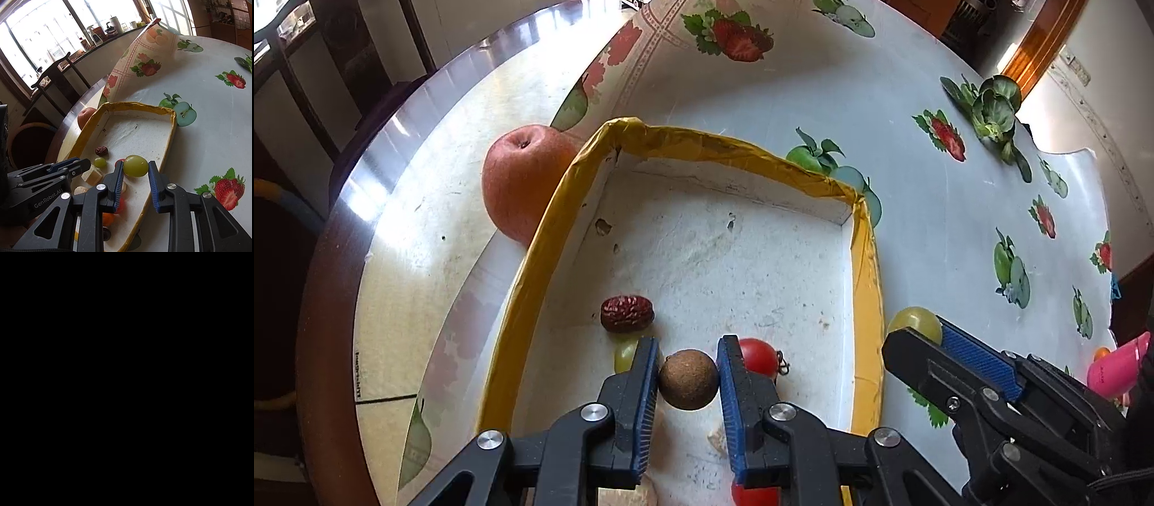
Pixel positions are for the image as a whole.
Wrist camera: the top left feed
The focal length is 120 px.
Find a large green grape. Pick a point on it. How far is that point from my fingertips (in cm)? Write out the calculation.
Where the fingertips would meet: pixel (136, 166), depth: about 12.9 cm
Large green grape: pixel (135, 166), depth: about 11.1 cm
Forward = object depth - fingertip depth = 11.1 - 12.9 = -1.8 cm
Right of the fingertips: about -0.1 cm
Down from the fingertips: about -0.5 cm
Straight-line distance = sqrt(forward^2 + right^2 + down^2) = sqrt((-1.8)^2 + (-0.1)^2 + (-0.5)^2) = 1.9 cm
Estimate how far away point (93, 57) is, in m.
0.956
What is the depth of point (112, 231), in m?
0.155
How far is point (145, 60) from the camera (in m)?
0.327
